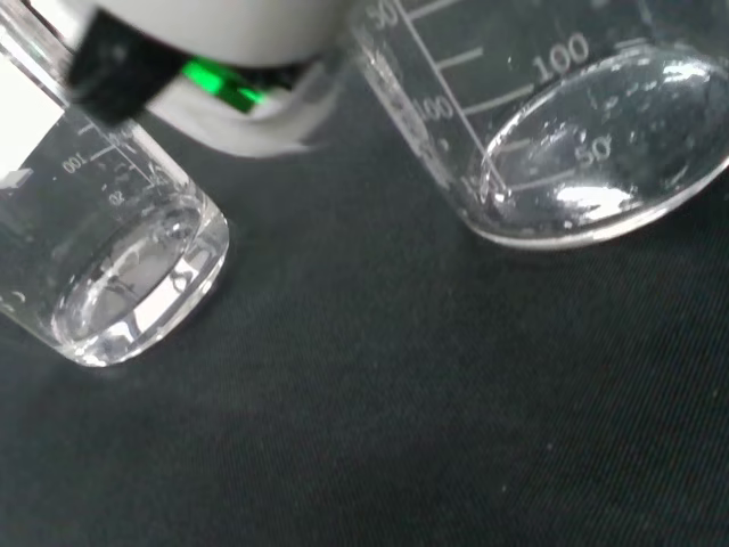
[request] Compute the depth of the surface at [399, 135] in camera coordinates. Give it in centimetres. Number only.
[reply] 20.8
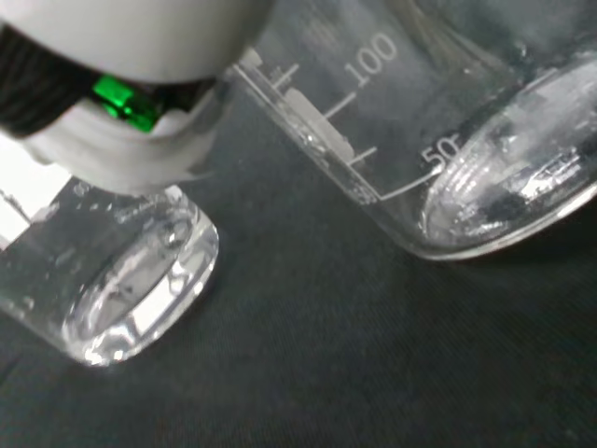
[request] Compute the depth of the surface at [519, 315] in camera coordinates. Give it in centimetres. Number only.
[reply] 10.1
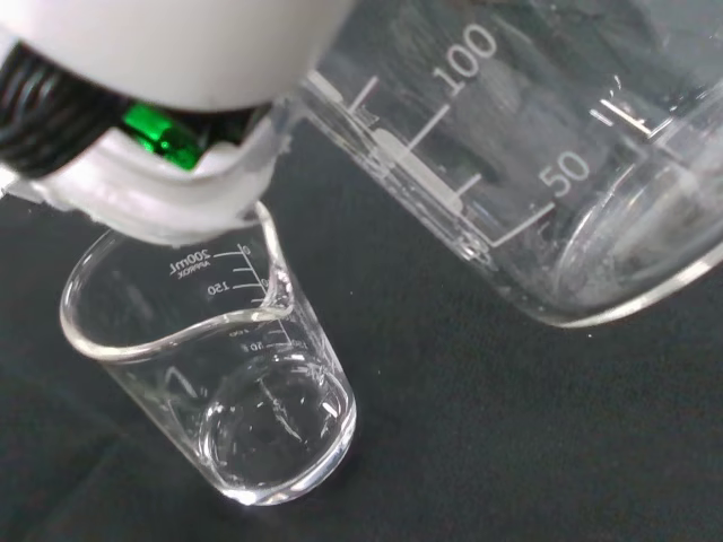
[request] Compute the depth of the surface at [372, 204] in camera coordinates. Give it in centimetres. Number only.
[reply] 36.3
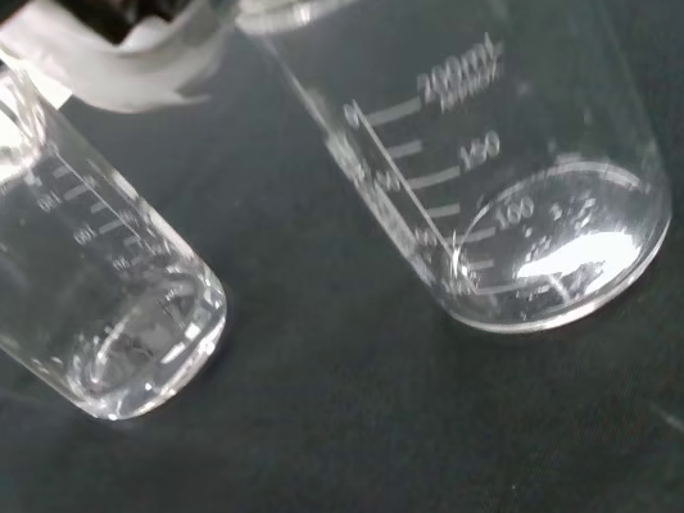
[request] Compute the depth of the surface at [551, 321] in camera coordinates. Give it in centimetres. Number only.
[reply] 19.0
